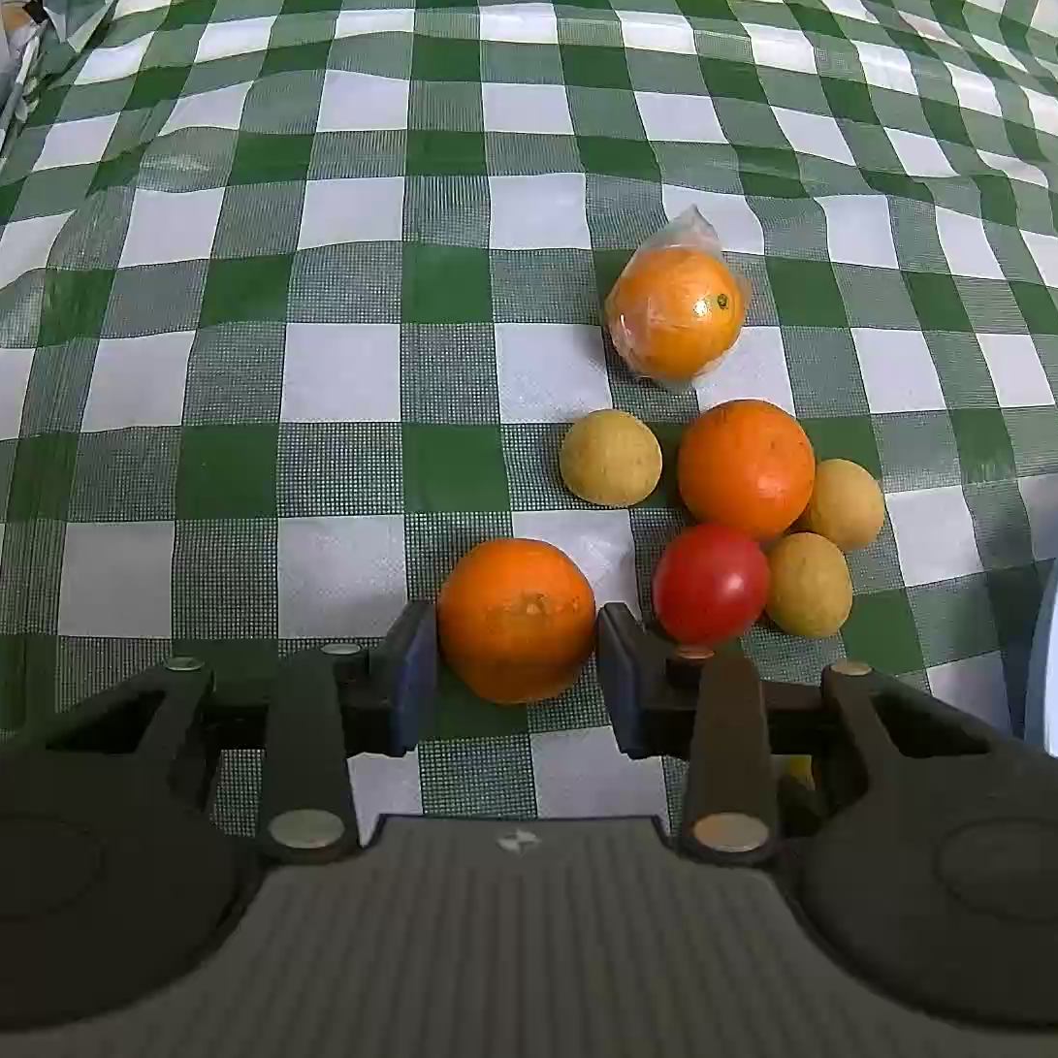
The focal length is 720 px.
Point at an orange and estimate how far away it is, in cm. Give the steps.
Pixel: (518, 609)
Opposite edges: (515, 538), (515, 702)
Size in pixels = 702 - 538 = 164 px
Physical size ≈ 3.5 cm
Distance = focal length × physical size / size in pixels = 720 × 3.5 / 164 = 15.4 cm
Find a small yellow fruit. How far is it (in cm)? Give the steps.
Pixel: (609, 456)
Opposite edges: (559, 458), (661, 458)
Size in pixels = 661 - 559 = 102 px
Physical size ≈ 2.7 cm
Distance = focal length × physical size / size in pixels = 720 × 2.7 / 102 = 19.1 cm
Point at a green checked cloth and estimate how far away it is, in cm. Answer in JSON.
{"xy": [377, 80], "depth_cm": 24.9}
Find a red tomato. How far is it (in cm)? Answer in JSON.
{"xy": [712, 574], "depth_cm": 16.9}
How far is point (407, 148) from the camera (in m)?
0.235
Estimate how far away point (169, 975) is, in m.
0.038
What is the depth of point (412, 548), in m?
0.182
